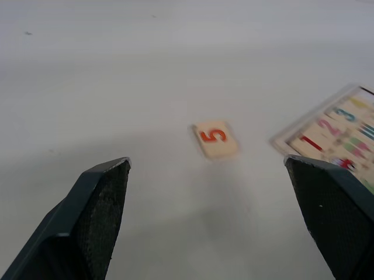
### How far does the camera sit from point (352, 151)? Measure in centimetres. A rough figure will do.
Around 19 cm.

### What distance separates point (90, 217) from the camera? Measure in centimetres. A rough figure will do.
Maybe 6 cm.

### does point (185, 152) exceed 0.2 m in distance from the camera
nope

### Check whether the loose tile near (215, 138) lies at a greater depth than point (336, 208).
yep

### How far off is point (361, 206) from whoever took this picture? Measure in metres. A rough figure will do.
That's 0.06 m.

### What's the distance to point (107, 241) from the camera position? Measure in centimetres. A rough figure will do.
That's 7 cm.

